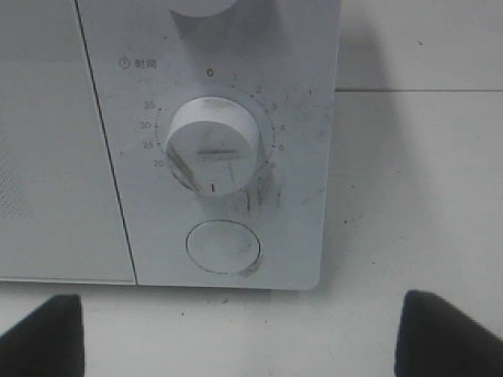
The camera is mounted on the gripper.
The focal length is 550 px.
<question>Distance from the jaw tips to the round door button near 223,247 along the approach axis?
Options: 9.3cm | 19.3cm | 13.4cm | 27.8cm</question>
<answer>13.4cm</answer>
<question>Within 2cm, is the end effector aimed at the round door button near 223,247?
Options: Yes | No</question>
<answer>No</answer>
